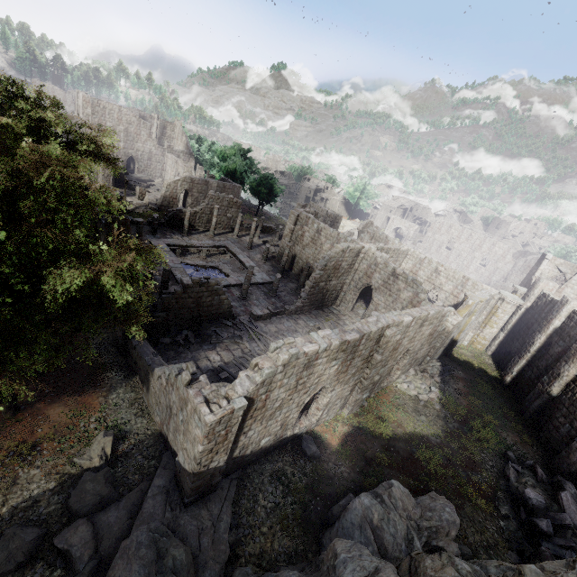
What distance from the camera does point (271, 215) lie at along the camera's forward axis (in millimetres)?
66688

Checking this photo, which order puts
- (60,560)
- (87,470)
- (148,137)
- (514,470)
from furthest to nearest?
(148,137) > (514,470) > (87,470) > (60,560)

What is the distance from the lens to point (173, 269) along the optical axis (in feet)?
84.7

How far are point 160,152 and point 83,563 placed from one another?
65.1 m

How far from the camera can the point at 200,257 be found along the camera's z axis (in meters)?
31.3

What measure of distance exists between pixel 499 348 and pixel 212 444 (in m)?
30.2

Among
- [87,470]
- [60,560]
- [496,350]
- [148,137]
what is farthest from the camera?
[148,137]

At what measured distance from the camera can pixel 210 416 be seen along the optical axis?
339 inches

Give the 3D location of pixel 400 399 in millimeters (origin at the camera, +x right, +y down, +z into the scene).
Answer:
(7660, 7598, 19688)

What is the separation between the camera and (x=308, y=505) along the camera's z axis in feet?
40.0

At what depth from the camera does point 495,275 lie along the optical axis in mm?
60062

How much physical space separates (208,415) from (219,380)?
8.43 metres

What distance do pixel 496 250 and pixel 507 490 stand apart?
57932mm

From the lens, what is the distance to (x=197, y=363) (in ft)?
57.6

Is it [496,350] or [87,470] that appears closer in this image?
[87,470]

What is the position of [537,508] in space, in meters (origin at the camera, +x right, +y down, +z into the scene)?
(11.89, 10.47, 13.76)

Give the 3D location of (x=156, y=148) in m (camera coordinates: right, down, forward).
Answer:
(-26.67, -28.31, 58.25)

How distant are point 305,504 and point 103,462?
845 cm

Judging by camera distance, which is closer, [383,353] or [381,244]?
[383,353]

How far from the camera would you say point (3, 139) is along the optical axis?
15.1m

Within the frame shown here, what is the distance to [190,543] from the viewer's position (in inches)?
382

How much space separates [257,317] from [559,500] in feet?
65.4

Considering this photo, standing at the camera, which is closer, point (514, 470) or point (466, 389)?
point (514, 470)
